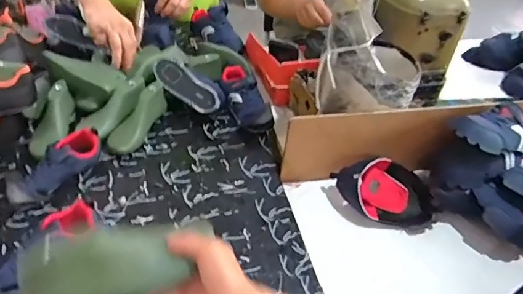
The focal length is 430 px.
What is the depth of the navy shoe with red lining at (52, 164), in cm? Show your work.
Endpoints: (8, 199), (99, 137)
Real size ≈ 20.2 cm
Size in the image = sqrt((99 - 8)^2 + (199 - 137)^2) = 110 px
Distance = focal length * real size / size in the image = 430 * 20.2 / 110 = 79.0 cm
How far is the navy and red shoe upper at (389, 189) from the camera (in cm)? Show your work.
Endpoints: (343, 168), (430, 220)
Real size ≈ 19.8 cm
Size in the image = sqrt((430 - 343)^2 + (220 - 168)^2) = 101 px
Distance = focal length * real size / size in the image = 430 * 19.8 / 101 = 84.3 cm
